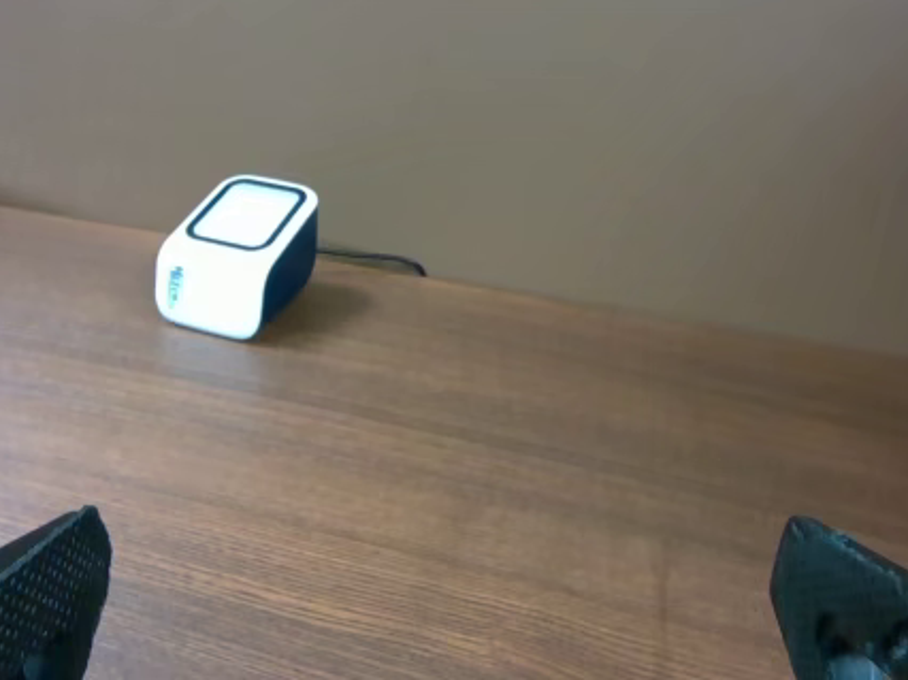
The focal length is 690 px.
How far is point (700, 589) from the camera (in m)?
0.337
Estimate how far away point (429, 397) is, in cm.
46.7
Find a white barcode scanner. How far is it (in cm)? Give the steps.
Position in the image: (237, 254)
Opposite edges: (169, 237), (310, 272)
Size in pixels = sqrt((310 - 169)^2 + (272 - 237)^2) = 145 px
Physical size: about 10.9 cm
Distance = focal length * physical size / size in pixels = 690 * 10.9 / 145 = 51.9 cm
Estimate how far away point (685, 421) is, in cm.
47.2
